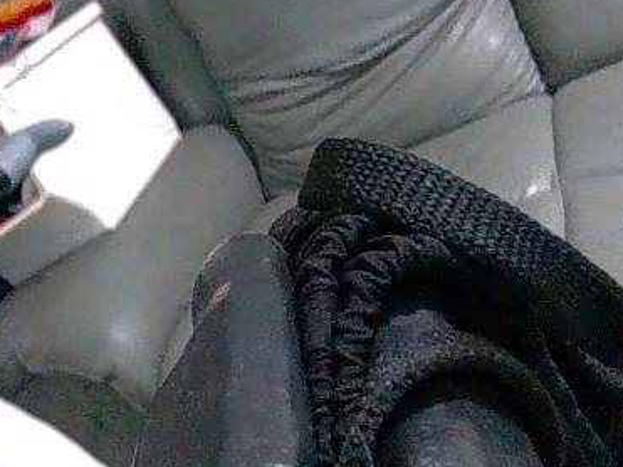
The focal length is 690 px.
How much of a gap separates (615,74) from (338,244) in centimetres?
94.9

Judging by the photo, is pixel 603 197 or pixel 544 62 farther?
pixel 544 62

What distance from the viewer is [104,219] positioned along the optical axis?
99.9cm

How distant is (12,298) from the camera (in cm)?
104.1

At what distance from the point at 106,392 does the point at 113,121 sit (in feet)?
1.471

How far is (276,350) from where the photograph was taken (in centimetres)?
6.5

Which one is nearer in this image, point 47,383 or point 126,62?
point 47,383

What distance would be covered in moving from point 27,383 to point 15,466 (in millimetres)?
605

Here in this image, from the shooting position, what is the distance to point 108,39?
113.4cm

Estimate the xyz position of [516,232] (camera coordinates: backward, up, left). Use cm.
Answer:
(-8.0, 0.0, -2.3)

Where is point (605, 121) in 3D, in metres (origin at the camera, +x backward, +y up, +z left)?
(-0.841, 0.135, -0.353)

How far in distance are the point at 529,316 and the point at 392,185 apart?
22 millimetres

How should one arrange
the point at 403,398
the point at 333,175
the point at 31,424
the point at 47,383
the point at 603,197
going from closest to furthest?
the point at 403,398 < the point at 333,175 < the point at 31,424 < the point at 603,197 < the point at 47,383

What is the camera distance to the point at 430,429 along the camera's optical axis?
0.061 metres

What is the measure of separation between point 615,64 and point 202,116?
0.677 meters

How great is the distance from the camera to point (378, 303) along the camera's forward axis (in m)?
0.071

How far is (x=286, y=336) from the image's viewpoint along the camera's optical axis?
67 mm

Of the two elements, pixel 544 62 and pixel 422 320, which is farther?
pixel 544 62

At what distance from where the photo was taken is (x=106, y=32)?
3.736 ft

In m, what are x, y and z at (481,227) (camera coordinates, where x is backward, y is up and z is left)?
(-0.079, 0.001, -0.019)

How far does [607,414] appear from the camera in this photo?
8.8 centimetres

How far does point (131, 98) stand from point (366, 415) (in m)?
1.153

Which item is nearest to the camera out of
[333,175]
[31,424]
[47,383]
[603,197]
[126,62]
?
[333,175]
